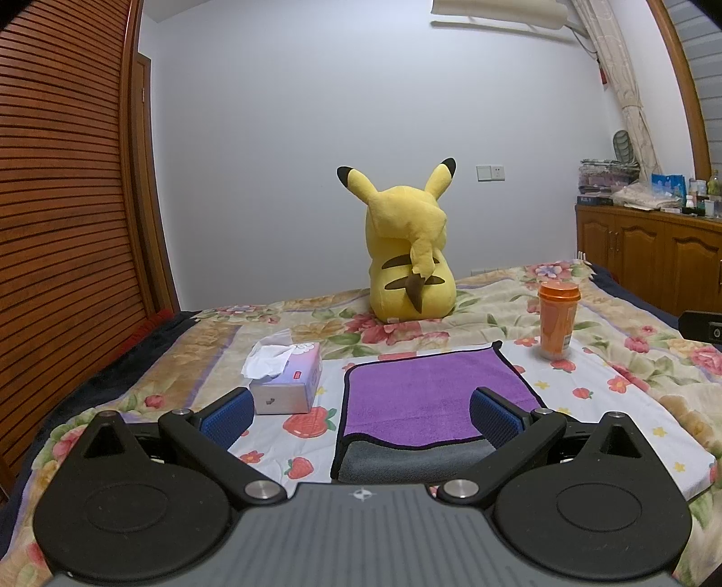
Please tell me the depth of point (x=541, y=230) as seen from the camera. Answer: I'd say 1.77 meters.
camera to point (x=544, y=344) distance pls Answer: The camera is 0.55 meters from point (x=544, y=344).
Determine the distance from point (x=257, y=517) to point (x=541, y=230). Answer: I get 2.10 meters.
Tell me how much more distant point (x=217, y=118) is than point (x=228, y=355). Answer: My estimate is 0.80 meters.
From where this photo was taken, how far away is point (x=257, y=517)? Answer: Somewhere near 0.05 meters.
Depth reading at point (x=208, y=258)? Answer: Estimated at 1.80 meters.
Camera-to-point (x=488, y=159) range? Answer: 1.65 meters.
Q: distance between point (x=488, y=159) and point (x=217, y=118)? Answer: approx 1.55 meters
